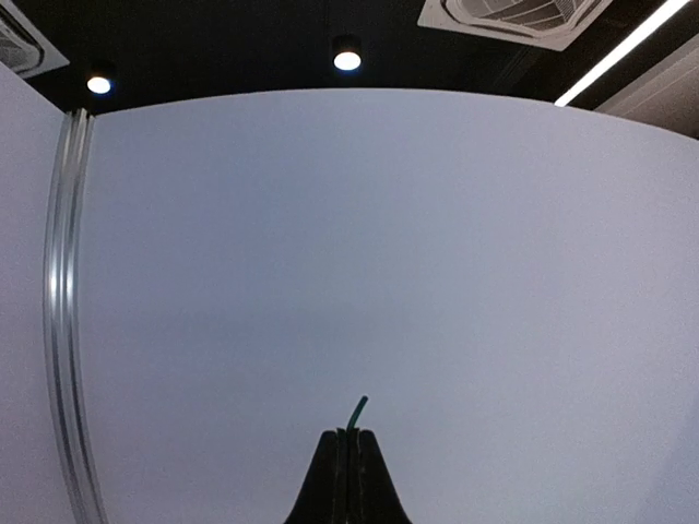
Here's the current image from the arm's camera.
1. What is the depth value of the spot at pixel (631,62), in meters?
I'd estimate 1.887 meters.
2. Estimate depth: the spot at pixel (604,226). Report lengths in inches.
Approximately 16.0 inches.
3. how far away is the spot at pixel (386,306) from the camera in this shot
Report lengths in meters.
Somewhere near 0.377 meters.
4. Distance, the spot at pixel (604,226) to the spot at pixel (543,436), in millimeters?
Best guess: 277 millimeters.
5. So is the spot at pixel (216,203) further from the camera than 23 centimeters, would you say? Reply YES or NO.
YES
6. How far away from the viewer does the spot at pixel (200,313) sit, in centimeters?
The spot at pixel (200,313) sits about 36.4 centimeters away.
